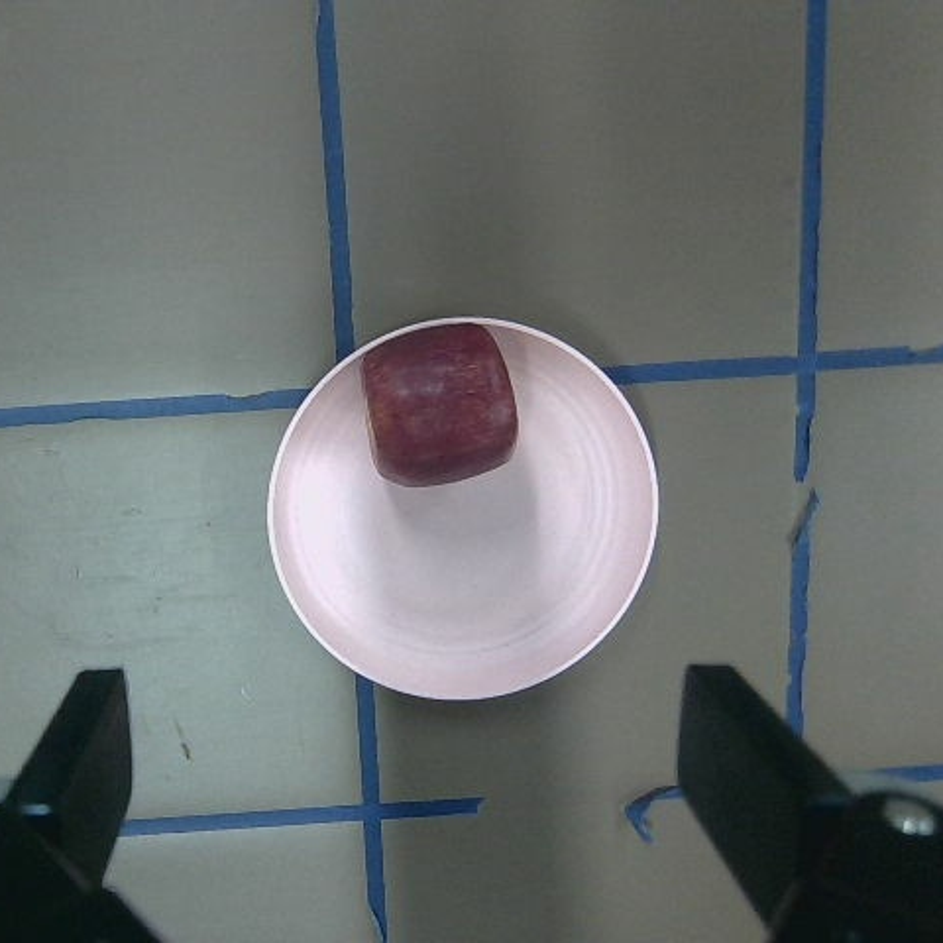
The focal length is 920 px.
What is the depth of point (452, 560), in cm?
49.0
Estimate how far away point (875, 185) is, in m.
0.462
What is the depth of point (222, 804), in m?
0.519
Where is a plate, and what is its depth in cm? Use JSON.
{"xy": [462, 590], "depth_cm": 49.3}
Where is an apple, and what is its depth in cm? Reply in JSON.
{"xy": [441, 401], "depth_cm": 39.7}
